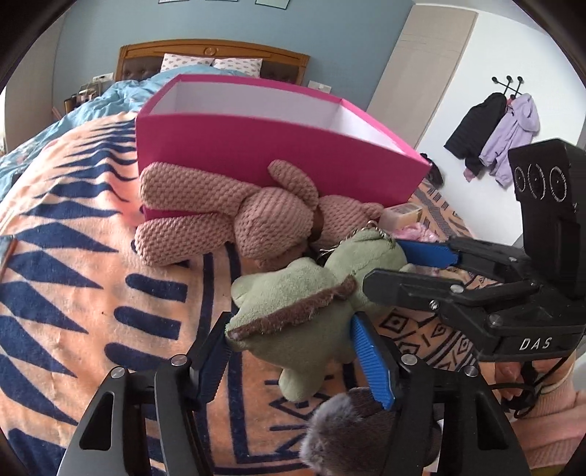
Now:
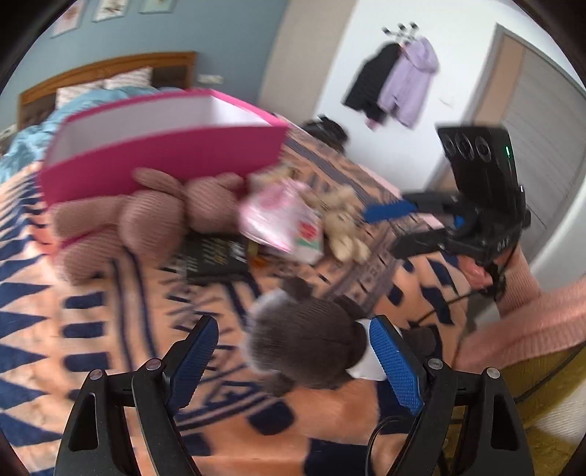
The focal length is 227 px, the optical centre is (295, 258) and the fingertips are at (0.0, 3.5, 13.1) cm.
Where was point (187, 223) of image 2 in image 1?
[310, 240]
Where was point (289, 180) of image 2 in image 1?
[422, 227]
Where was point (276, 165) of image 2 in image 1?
[406, 204]
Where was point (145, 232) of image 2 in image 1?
[264, 235]
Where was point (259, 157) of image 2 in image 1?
[392, 188]
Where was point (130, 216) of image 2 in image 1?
[253, 212]
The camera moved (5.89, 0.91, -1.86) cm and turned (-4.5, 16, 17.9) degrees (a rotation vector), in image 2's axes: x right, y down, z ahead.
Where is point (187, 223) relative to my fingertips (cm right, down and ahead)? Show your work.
Match in image 1: (310, 240)
Lens distortion: too large to triangulate
Estimated depth ≈ 19.7 cm
Right of the camera ≈ -10.2 cm
Down from the camera ≈ -3.4 cm
From the fingertips = (right, down, depth) - fingertips = (-10.2, -3.4, 19.7) - (0.0, 3.5, 13.1) = (-10.2, -6.9, 6.6) cm
Between the fingers? no
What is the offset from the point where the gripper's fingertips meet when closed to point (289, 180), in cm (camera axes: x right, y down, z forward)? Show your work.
Match in image 1: (422, 227)
Lens distortion: too large to triangulate
Estimated depth ≈ 24.5 cm
Right of the camera ≈ -0.6 cm
Down from the camera ≈ -8.8 cm
From the fingertips = (right, down, depth) - fingertips = (-0.6, -8.8, 24.5) - (0.0, 3.5, 13.1) = (-0.6, -12.3, 11.4) cm
Between the fingers? no
